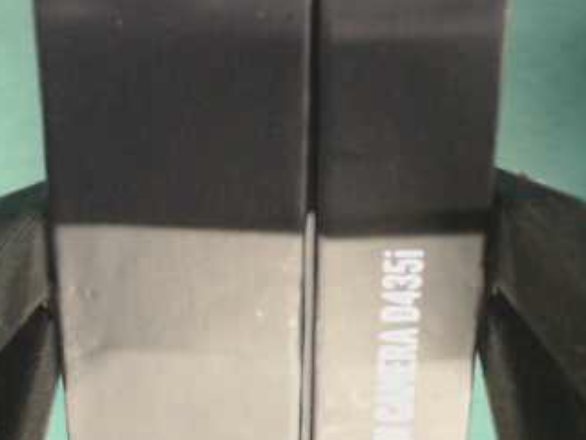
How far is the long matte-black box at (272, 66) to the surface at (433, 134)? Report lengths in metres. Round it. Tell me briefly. Straight line: 0.02 m.
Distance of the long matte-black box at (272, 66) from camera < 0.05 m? no
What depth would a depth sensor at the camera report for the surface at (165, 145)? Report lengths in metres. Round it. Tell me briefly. Maybe 0.13 m.
